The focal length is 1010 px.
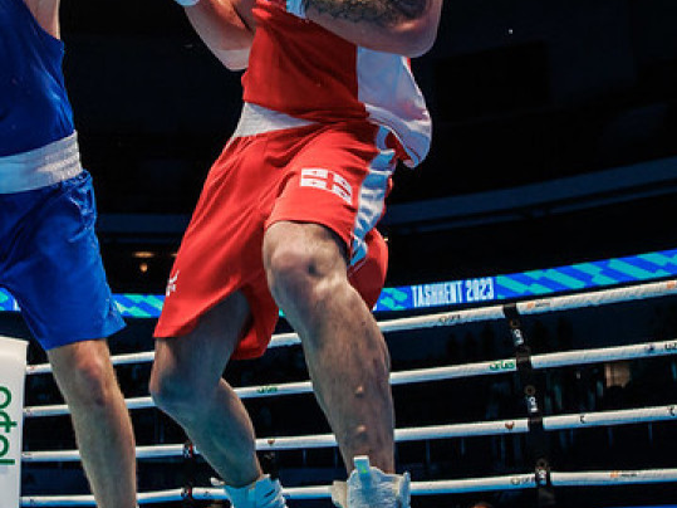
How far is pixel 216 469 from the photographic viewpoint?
2.34m

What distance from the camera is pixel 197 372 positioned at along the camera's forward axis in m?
2.15

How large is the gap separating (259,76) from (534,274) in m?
15.0

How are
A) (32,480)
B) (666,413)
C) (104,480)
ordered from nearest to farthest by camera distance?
1. (104,480)
2. (666,413)
3. (32,480)

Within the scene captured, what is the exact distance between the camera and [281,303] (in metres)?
1.79

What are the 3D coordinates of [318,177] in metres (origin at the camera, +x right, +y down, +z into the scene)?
(-0.04, -0.14, 1.87)

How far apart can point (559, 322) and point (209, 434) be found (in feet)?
47.9

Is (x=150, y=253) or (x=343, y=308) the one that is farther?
(x=150, y=253)

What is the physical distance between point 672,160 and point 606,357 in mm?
12595

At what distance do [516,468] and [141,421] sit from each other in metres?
4.77

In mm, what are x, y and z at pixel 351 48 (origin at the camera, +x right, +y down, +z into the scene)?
(25, -418, 2042)

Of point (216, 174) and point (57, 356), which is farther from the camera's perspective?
point (57, 356)

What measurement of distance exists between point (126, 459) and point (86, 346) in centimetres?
30

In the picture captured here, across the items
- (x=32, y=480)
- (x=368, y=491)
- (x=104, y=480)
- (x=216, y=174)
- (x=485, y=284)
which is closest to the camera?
(x=368, y=491)

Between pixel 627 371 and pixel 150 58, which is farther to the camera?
pixel 150 58

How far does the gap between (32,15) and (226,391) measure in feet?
3.68

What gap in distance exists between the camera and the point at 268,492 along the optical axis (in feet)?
7.45

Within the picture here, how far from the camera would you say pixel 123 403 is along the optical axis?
2.64m

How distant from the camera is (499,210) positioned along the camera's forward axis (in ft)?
57.9

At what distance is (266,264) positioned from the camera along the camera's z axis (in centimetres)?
181

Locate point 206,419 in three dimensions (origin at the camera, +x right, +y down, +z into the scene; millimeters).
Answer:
(-288, 356, 2218)

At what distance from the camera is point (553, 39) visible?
17.3 meters

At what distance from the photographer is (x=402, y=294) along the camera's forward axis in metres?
17.7
